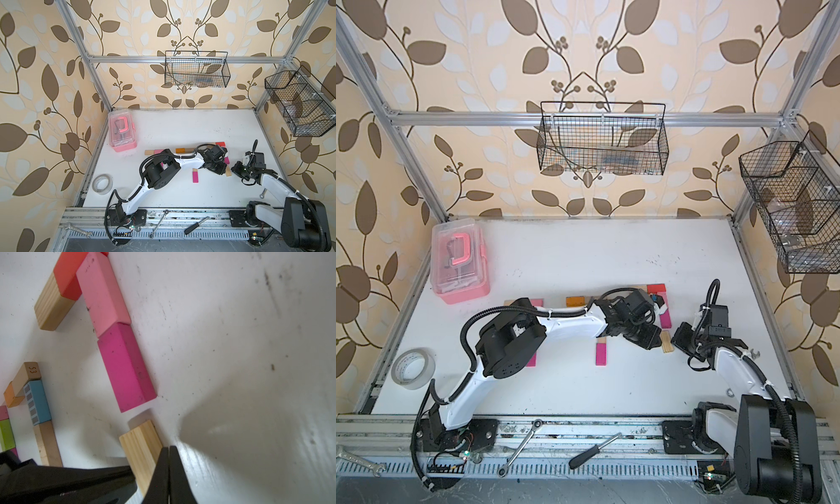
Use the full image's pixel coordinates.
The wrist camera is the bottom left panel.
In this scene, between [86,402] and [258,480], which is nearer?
[258,480]

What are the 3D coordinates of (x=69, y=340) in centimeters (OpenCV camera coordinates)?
(-11.8, -4.2, 16.7)

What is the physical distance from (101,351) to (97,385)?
4.6cm

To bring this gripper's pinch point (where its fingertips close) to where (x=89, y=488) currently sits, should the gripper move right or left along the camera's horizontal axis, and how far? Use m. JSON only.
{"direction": "left", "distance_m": 0.055}

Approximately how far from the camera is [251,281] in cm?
7.9

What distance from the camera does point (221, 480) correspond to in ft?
0.336

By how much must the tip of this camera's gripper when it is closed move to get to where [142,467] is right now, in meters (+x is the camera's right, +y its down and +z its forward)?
(-0.020, 0.017, 0.016)

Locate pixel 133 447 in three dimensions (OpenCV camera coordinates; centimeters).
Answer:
(-2.7, 5.2, 11.3)

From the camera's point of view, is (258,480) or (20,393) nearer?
(258,480)

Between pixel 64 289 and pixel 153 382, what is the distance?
4.98 inches

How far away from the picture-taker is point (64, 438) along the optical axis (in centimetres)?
19.8

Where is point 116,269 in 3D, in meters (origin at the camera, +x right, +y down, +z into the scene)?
(-0.047, -0.090, 0.124)

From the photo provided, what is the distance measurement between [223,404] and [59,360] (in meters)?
0.202

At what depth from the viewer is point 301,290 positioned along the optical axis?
7.1 cm

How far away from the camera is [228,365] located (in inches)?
3.50

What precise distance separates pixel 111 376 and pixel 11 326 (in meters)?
0.273

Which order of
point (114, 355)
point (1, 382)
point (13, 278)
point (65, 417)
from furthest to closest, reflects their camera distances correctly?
point (1, 382) → point (13, 278) → point (65, 417) → point (114, 355)

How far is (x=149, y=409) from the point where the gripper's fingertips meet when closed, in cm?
3.9

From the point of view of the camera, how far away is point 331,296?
6.7 cm

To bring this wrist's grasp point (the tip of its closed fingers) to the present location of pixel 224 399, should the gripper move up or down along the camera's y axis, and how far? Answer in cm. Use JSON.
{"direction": "up", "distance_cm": 3.6}

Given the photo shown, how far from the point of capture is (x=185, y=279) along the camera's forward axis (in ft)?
0.312

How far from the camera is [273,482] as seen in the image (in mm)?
87

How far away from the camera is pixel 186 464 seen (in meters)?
0.114

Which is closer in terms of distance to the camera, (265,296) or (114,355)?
(265,296)

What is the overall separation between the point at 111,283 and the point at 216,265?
0.080 m

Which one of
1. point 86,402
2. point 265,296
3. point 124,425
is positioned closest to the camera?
point 265,296
